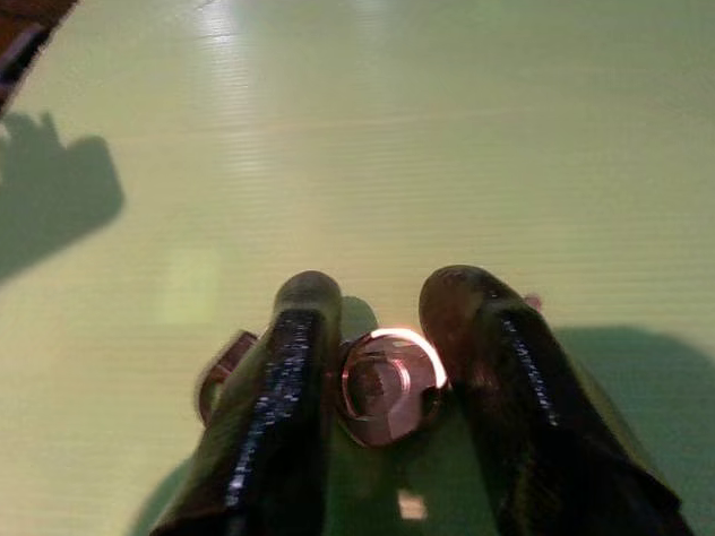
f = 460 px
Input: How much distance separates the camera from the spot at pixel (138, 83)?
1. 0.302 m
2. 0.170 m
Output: 2
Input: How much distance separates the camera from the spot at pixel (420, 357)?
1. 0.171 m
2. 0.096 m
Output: 2
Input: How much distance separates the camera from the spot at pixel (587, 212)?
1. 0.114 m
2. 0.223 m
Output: 1
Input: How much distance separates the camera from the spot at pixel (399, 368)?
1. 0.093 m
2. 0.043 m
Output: 1
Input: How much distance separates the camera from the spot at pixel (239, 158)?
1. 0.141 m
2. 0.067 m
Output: 1
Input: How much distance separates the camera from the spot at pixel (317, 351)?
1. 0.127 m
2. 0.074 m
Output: 2
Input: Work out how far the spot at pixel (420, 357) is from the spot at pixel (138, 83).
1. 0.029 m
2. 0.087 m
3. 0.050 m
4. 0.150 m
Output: 4
